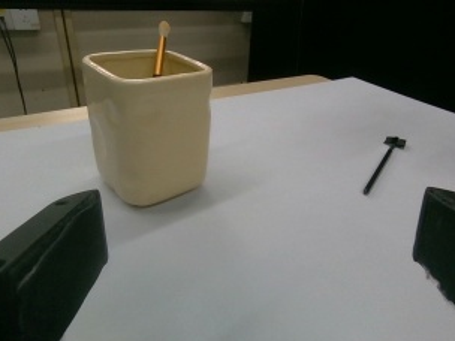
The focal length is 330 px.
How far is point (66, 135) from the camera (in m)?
0.374
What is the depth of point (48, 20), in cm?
122.7
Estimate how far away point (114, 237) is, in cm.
24.8
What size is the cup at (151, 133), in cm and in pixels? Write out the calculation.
Physical size ≈ 13.6 cm
Endpoints: (145, 50), (156, 202)
Apparent size = √((156 - 145)² + (202 - 50)²) = 152 px
